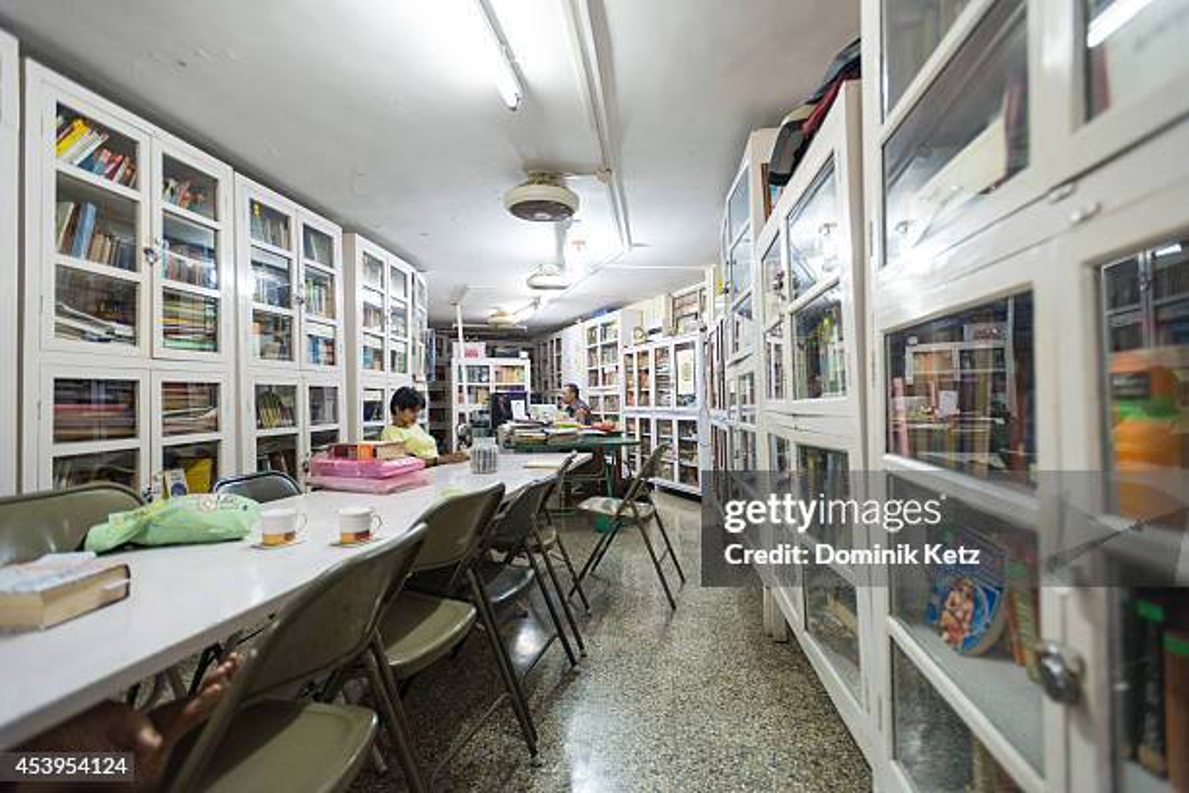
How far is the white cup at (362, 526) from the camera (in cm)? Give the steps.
Edge pixels: (338, 524), (381, 524)
Actual size: about 10.3 cm
Size in pixels = 381 - 338 = 43 px
Focal length: about 480 px
Distance from the camera = focal length * actual size / size in pixels = 480 * 10.3 / 43 = 115.0 cm
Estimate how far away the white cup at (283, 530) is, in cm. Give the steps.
Edge pixels: (259, 526), (300, 526)
Actual size: about 9.7 cm
Size in pixels = 300 - 259 = 41 px
Distance from the camera = focal length * actual size / size in pixels = 480 * 9.7 / 41 = 113.6 cm
